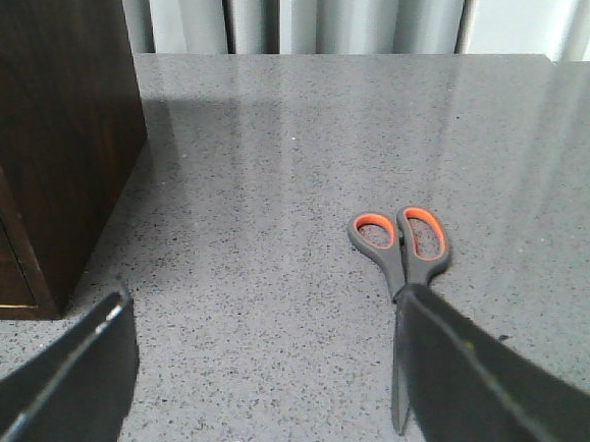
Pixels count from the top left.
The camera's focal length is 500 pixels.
1. How distant is the scissors from the gripper fingertips?
27.0 cm
